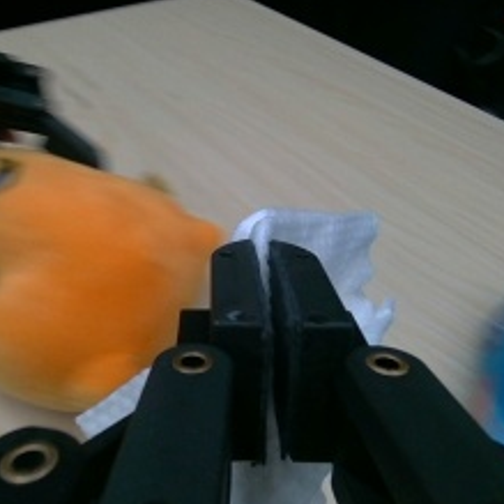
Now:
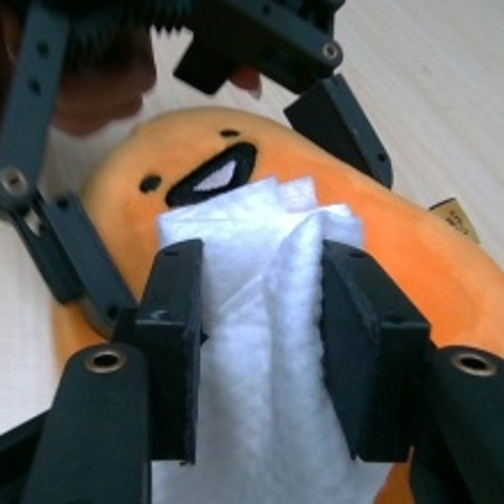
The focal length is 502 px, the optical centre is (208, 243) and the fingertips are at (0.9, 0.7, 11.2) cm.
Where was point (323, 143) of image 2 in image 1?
[63, 154]
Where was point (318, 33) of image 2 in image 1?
[30, 95]
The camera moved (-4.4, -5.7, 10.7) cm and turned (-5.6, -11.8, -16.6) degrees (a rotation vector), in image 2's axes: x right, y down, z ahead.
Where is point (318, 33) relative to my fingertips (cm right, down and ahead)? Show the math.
Same point in image 1: (30, 95)
Lens distortion: small
Corrected for the turn = (30, 95) rotated by (5.6, 11.8, 16.6) degrees = (190, 17)
Parallax in x = 190 - 318 = -128 px
Pixels from centre = 190 - 208 = -18 px
Depth = (focal length · move right - pixels from centre · move ahead) / parallax = (502 · (-4.4) - (-18) · 10.7) / (-128) = (-2208.8 - (-192.6)) / (-128) = -2016.2 / (-128) = 15.8 cm
Right of the camera = (x - centre x) · depth / focal length = (318 - 208) · 15.8 / 502 = 3.5 cm
Down from the camera = (y - centre y) · depth / focal length = (33 - 243) · 15.8 / 502 = -6.6 cm
Offset = (right, down, depth) - fingertips = (3.5, -6.6, 15.8) - (0.9, 0.7, 11.2) = (2.6, -7.3, 4.6) cm
If I closed now, would that point be between the fingertips? no
